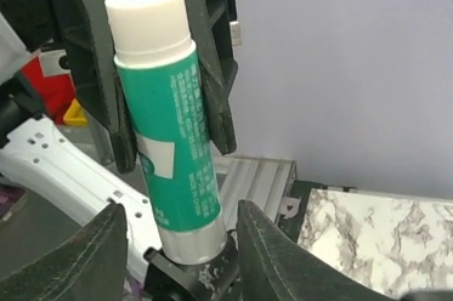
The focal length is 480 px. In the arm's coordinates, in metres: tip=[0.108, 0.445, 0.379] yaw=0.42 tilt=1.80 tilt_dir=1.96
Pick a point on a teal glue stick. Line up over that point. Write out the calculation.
Teal glue stick: at (157, 64)
Where the gripper would land: (181, 212)
Error right in the image ≈ 0.005 m, ignoring height (the point only appears left of the landing spot because of the viewpoint)
Error up in the image ≈ -0.014 m, ignoring height (the point only appears above the landing spot because of the viewpoint)
Image right, in the arm's axes = (cos(yaw), sin(yaw)) = (cos(0.42), sin(0.42)) = (0.913, 0.408)
Image up, in the arm's axes = (-sin(yaw), cos(yaw)) = (-0.408, 0.913)
Move = error right × image right + error up × image up = 0.005 × (0.913, 0.408) + (-0.014) × (-0.408, 0.913) = (0.010, -0.011) m
Goal = tip + move = (0.108, 0.445) + (0.010, -0.011) = (0.118, 0.434) m
Length of the move = √(0.010² + (-0.011)²) = 0.015 m
Lined up before moving (within 0.02 m)? 0.015 < 0.02, so yes
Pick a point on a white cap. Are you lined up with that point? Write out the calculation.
White cap: at (146, 13)
Where the gripper would land: (181, 212)
Error right in the image ≈ 0.004 m
Error up in the image ≈ -0.011 m, ignoring height (the point only appears above the landing spot because of the viewpoint)
Image right, in the arm's axes = (cos(yaw), sin(yaw)) = (cos(0.42), sin(0.42)) = (0.913, 0.408)
Image up, in the arm's axes = (-sin(yaw), cos(yaw)) = (-0.408, 0.913)
Move = error right × image right + error up × image up = 0.004 × (0.913, 0.408) + (-0.011) × (-0.408, 0.913) = (0.008, -0.008) m
Goal = tip + move = (0.108, 0.445) + (0.008, -0.008) = (0.116, 0.437) m
Length of the move = √(0.008² + (-0.008)²) = 0.011 m
Lined up (within 0.02 m)? 0.011 < 0.02, so yes
